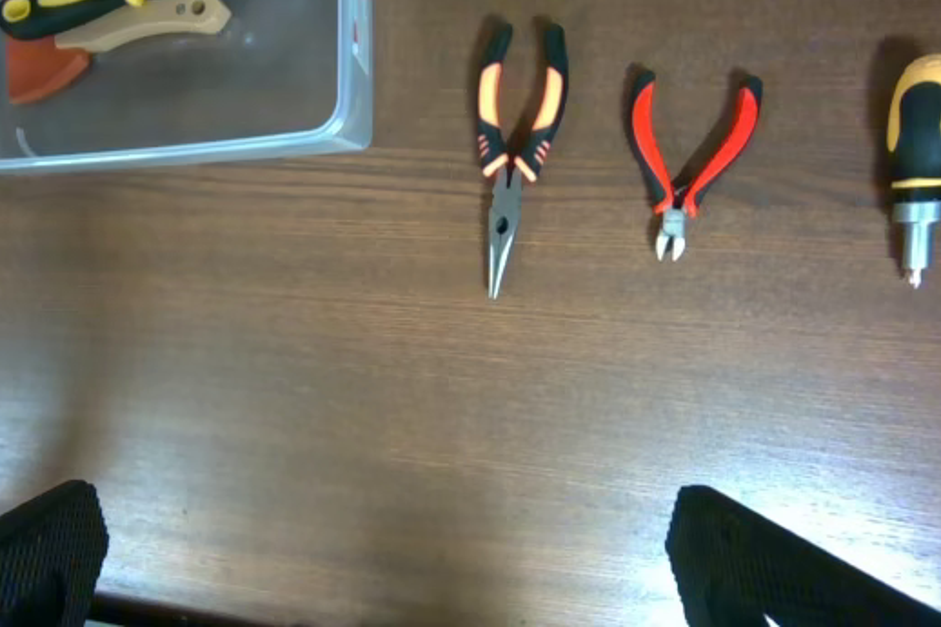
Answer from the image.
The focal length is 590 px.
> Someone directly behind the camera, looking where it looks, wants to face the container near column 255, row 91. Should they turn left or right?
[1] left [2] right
1
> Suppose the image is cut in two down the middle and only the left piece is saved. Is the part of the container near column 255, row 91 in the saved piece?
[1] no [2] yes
2
